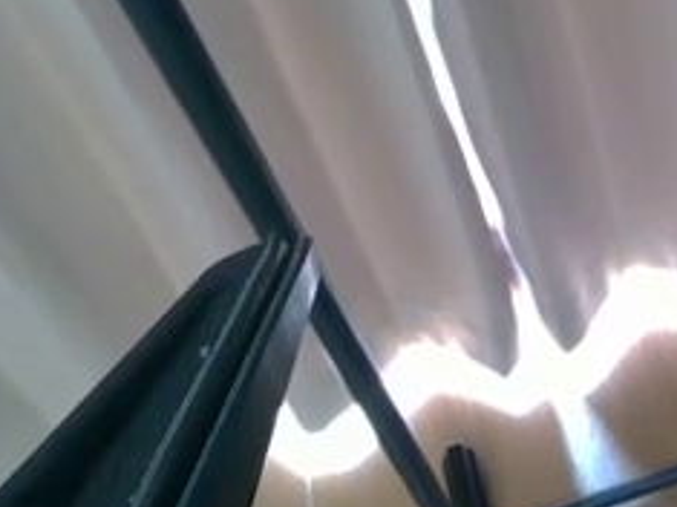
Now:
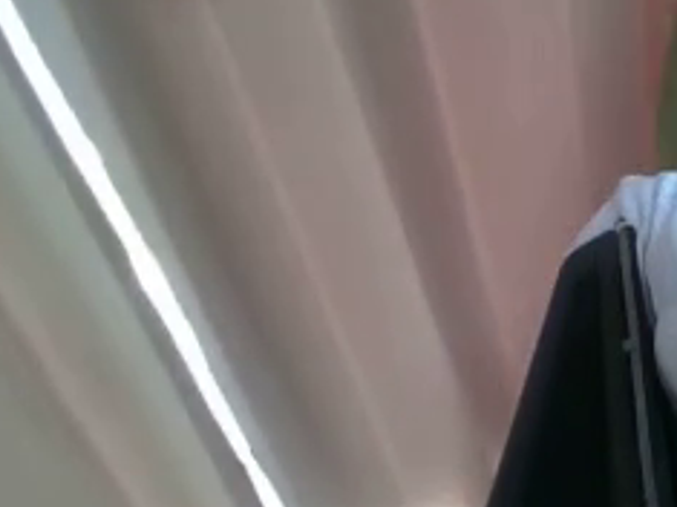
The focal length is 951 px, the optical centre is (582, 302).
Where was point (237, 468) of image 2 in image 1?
[460, 159]
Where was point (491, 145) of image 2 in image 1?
out of view
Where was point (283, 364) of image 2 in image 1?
[516, 34]
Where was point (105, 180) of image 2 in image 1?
out of view
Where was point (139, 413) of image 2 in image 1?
[363, 81]
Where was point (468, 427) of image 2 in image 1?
out of view
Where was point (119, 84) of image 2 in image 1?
out of view
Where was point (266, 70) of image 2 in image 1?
out of view
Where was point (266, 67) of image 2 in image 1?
out of view
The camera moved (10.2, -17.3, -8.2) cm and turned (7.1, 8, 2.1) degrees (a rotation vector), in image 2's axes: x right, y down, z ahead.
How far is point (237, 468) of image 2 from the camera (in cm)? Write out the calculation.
Same point in image 1: (460, 159)
Lens distortion: small
Corrected for the turn = (460, 159) rotated by (-7.1, -8, -2.1) degrees = (320, 283)
Shift in y = 283 - 468 = -185 px
Pixels from centre = 283 - 302 = -19 px
Depth = (focal length * move down - pixels from centre * move ahead) / shift = (951 * (-17.3) - (-19) * (-8.2)) / (-185) = (-16452.3 - 155.8) / (-185) = -16608.1 / (-185) = 89.8 cm
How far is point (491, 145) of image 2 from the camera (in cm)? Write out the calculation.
Same point in image 1: out of view, so can't triangulate
Depth by eye ≈ 77.9 cm
